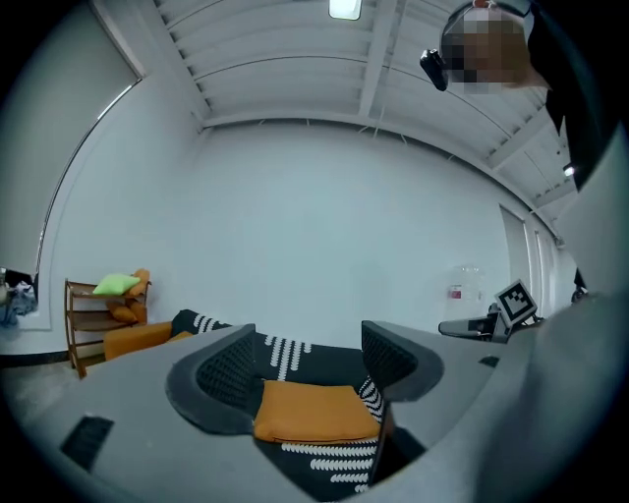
depth from camera for the spot at pixel (342, 375)
(Unit: cm) Answer: Roughly 76.2 cm.
depth from camera for the spot at pixel (362, 368)
(Unit: cm) Answer: Roughly 78.4 cm.
depth from camera for the spot at pixel (302, 183)
(Unit: cm) Answer: Roughly 116.9 cm.
